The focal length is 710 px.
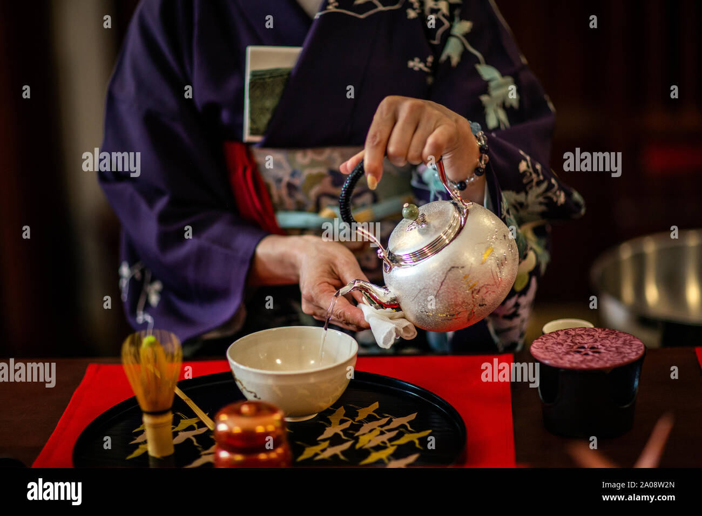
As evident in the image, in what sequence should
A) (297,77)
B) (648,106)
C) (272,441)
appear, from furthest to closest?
(648,106)
(297,77)
(272,441)

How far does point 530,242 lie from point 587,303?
1721 millimetres

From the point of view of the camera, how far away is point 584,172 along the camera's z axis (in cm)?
263

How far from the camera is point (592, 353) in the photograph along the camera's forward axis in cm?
69

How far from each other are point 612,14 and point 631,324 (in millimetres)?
1462

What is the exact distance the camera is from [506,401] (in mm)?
782

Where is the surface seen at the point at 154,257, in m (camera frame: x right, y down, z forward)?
(-0.30, 0.00, 1.10)

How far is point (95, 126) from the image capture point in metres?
2.05

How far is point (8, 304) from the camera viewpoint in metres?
1.98

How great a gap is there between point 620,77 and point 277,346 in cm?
208

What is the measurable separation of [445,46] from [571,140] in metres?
1.63

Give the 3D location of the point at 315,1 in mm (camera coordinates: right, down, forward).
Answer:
(-53, -378, 1049)

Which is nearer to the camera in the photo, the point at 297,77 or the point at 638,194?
the point at 297,77

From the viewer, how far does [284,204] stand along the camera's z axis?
1.10 metres

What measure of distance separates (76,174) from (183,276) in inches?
47.4

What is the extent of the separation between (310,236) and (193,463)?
42cm

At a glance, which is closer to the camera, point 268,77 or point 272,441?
point 272,441

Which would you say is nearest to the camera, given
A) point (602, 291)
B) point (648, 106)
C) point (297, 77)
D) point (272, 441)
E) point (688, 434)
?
point (272, 441)

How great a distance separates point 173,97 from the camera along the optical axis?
1078mm

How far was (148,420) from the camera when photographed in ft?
2.16

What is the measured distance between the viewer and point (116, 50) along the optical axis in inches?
84.4

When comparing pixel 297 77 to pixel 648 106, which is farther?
pixel 648 106

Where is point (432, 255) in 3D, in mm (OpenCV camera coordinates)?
(76, -3, 659)
